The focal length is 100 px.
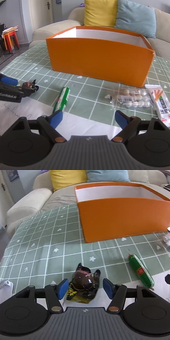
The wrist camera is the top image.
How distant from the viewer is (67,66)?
0.29 m

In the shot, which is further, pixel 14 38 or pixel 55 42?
pixel 14 38

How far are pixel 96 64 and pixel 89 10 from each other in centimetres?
101.3

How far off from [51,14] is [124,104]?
308.6 cm

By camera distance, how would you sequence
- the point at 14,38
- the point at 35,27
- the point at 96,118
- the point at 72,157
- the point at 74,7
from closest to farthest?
the point at 72,157 < the point at 96,118 < the point at 74,7 < the point at 14,38 < the point at 35,27

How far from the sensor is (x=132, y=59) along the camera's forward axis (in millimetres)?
204

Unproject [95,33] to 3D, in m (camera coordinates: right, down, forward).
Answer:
(0.042, -0.226, 0.387)

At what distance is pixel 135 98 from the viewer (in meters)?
0.20

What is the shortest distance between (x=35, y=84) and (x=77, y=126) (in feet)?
0.62

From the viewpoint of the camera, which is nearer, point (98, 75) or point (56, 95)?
point (56, 95)

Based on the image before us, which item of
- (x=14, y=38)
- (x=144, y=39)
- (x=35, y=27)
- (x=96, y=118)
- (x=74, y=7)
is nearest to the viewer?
(x=96, y=118)

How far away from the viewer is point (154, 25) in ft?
2.17

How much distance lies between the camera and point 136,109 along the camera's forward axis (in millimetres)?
199

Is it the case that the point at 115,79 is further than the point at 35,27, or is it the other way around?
the point at 35,27

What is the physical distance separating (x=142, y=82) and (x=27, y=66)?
432mm

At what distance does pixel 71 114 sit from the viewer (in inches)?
7.88

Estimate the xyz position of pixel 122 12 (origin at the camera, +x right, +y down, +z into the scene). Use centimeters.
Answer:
(36.8, -74.4, 74.3)

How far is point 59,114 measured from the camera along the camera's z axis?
0.374 ft

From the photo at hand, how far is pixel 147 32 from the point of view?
702 millimetres

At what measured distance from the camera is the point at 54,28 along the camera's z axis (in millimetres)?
740

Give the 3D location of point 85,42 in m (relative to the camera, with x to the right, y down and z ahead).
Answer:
(0.000, -0.101, 0.219)

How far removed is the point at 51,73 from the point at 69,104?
0.489 ft

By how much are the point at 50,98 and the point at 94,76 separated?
136 millimetres
